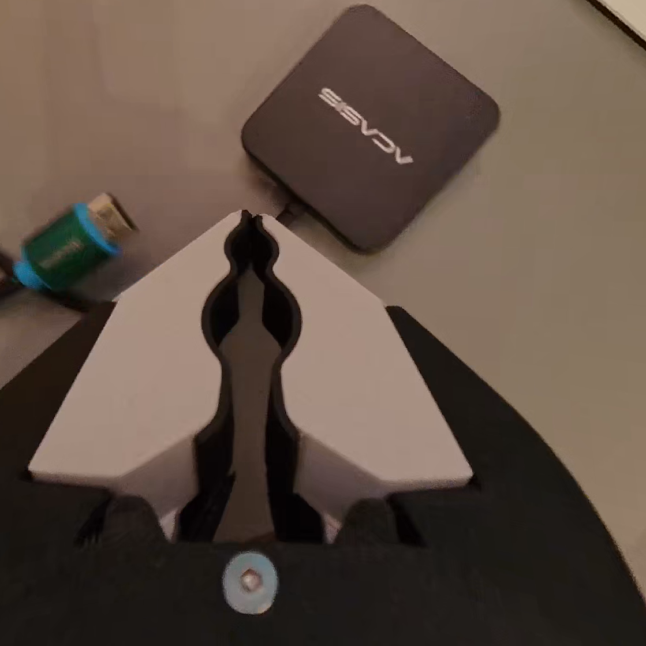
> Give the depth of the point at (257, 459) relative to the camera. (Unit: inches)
About 6.2 inches.
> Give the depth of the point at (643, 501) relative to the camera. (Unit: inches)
About 6.5 inches.
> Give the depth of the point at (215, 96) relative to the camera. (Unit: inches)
About 6.0 inches.
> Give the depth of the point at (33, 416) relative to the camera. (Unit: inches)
About 2.7 inches.
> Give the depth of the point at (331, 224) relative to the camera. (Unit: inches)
About 5.8 inches.
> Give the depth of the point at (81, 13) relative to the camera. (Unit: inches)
About 5.9 inches.
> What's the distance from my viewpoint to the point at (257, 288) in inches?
About 6.1 inches.
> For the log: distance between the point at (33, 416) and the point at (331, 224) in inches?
About 4.1 inches.
